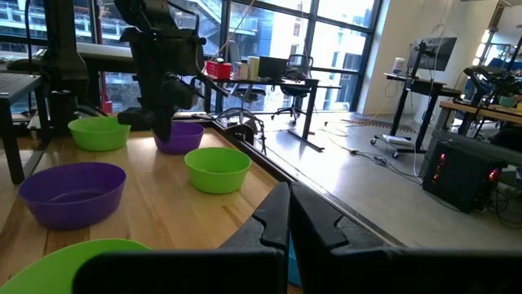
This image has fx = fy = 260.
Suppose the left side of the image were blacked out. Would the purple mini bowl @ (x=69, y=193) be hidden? yes
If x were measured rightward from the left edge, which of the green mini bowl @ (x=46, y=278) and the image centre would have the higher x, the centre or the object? the centre
